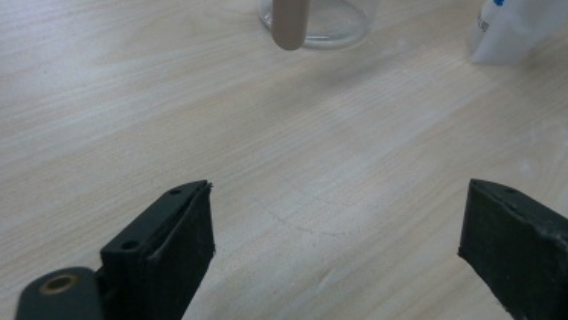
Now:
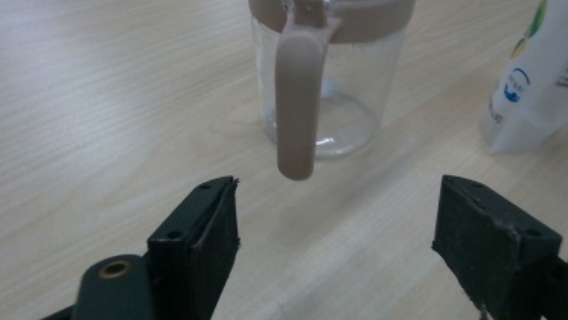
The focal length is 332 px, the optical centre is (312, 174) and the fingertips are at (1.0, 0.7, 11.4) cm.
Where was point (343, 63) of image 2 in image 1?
out of view
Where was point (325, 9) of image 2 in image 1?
out of view
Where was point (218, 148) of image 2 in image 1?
[214, 29]
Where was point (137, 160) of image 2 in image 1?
[131, 31]
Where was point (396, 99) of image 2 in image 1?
[389, 10]
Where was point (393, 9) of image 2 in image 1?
out of view
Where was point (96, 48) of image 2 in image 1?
out of view
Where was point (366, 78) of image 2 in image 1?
out of view
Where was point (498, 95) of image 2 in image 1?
[487, 3]
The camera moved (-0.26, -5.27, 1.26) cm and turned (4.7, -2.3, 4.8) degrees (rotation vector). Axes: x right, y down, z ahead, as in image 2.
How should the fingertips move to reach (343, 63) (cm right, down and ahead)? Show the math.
In image 1: out of view, so can't triangulate
Estimated depth ≈ 15.1 cm
Right of the camera = (x − centre x) × depth ÷ focal length = (343 − 312) × 15.1 ÷ 332 = 1.4 cm
Down from the camera = (y − centre y) × depth ÷ focal length = (63 − 174) × 15.1 ÷ 332 = -5.0 cm
Offset = (right, down, depth) − fingertips = (1.4, -5.0, 15.1) − (1.0, 0.7, 11.4) = (0.4, -5.7, 3.7) cm
If I closed now, would that point be between the fingertips? no
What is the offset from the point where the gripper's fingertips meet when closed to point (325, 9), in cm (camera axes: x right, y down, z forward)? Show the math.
In image 1: out of view, so can't triangulate
Estimated depth ≈ 11.9 cm
Right of the camera = (x − centre x) × depth ÷ focal length = (325 − 312) × 11.9 ÷ 332 = 0.5 cm
Down from the camera = (y − centre y) × depth ÷ focal length = (9 − 174) × 11.9 ÷ 332 = -5.9 cm
Offset = (right, down, depth) − fingertips = (0.5, -5.9, 11.9) − (1.0, 0.7, 11.4) = (-0.5, -6.6, 0.5) cm
If I closed now, would that point be between the fingertips? no
